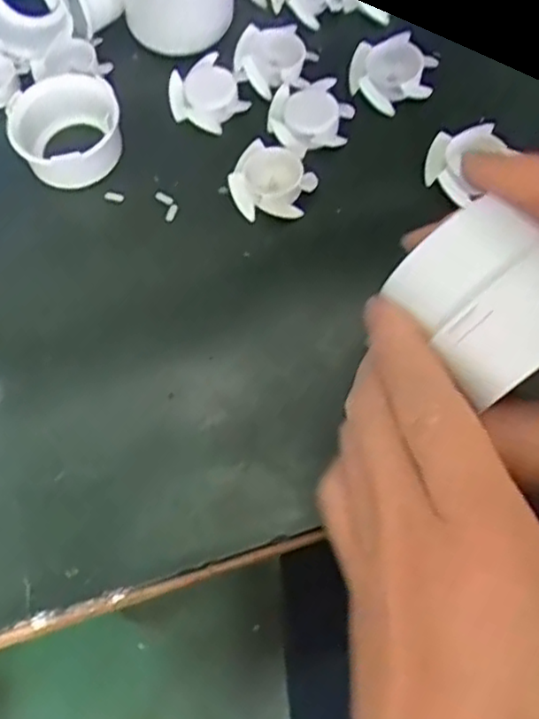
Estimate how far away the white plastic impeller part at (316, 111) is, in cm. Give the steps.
Edge pixels: (268, 113), (354, 113)
True size ≈ 4.3 cm
Size in pixels = 354 - 268 = 86 px
Focal length ≈ 700 px
Depth = focal length × true size / size in pixels = 700 × 4.3 / 86 = 35.0 cm
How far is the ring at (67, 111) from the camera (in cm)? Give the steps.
Edge pixels: (6, 133), (121, 133)
True size ≈ 5.8 cm
Size in pixels = 121 - 6 = 115 px
Depth = focal length × true size / size in pixels = 700 × 5.8 / 115 = 35.3 cm
